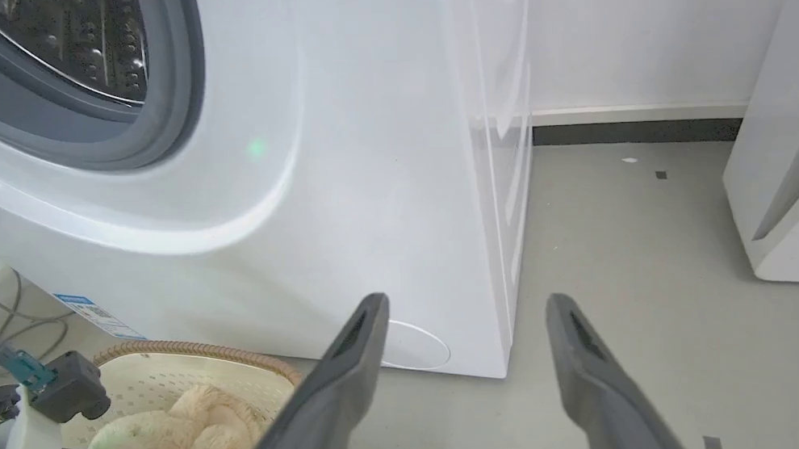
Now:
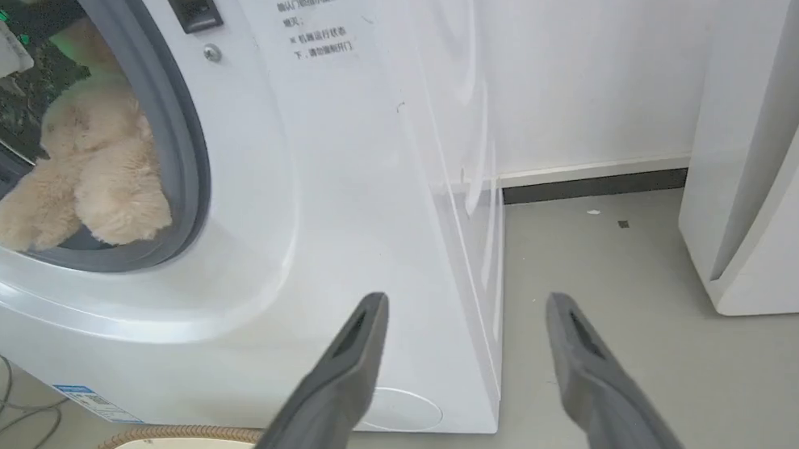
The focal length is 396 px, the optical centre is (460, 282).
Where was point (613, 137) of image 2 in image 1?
[663, 75]
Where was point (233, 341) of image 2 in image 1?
[232, 256]
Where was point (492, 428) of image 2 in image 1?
[501, 373]
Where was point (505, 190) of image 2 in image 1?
[536, 129]
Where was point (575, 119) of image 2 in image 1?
[623, 49]
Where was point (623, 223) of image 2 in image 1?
[661, 174]
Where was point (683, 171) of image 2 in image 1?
[735, 123]
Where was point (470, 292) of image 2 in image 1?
[494, 221]
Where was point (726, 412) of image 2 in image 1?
[752, 380]
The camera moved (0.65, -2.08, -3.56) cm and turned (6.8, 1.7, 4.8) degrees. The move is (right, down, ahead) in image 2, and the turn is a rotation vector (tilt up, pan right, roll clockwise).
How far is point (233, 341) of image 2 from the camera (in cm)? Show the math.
In image 1: (232, 256)
Lens distortion: small
With the camera's turn undone = (232, 256) rotated by (-6.8, -1.7, -4.8) degrees = (216, 323)
Disparity in y = 323 - 341 = -18 px
Pixels from centre = 323 - 282 = 41 px
Depth = (focal length × move down - pixels from centre × move ahead) / disparity = (396 × (-2.08) - 41 × (-3.56)) / (-18) = (-823.68 - (-145.96)) / (-18) = -677.72 / (-18) = 37.7 cm
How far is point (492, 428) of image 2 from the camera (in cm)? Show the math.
In image 1: (501, 373)
Lens distortion: small
With the camera's turn undone = (501, 373) rotated by (-6.8, -1.7, -4.8) degrees = (500, 420)
Disparity in x = 500 - 492 = 8 px, too small to triangulate
Depth ≈ 47.0 cm
